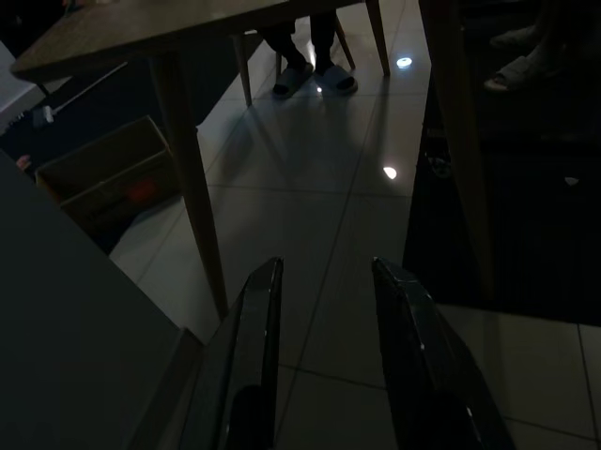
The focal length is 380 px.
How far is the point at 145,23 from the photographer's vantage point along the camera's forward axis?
0.438m

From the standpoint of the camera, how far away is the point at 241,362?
0.232 ft

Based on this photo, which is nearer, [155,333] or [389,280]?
[389,280]

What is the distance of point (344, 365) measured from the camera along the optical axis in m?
0.833

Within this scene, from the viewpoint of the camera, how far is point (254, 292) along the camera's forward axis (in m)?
0.088

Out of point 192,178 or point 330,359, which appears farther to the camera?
point 330,359

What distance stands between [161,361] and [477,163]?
753mm

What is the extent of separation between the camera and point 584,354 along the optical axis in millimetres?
757

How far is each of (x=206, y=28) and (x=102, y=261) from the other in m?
0.456

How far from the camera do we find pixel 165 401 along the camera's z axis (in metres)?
0.840

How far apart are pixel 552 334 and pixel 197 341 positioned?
2.590 ft

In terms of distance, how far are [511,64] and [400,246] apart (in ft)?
2.741

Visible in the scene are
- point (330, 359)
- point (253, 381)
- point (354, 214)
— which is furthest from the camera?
point (354, 214)

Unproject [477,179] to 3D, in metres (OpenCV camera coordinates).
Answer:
(0.296, -0.081, 0.648)

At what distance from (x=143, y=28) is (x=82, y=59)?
79mm

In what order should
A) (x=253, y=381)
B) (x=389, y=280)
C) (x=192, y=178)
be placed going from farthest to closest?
(x=192, y=178) > (x=389, y=280) > (x=253, y=381)

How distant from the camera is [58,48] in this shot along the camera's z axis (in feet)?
1.512

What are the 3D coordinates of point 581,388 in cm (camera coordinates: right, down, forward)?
(53.0, 31.0, 72.5)

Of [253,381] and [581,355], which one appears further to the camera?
[581,355]

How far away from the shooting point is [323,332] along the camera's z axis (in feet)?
2.911

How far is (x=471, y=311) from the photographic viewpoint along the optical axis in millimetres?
842

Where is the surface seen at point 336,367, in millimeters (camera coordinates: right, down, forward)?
(71, 311, 832)

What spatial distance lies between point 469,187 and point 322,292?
17.46 inches
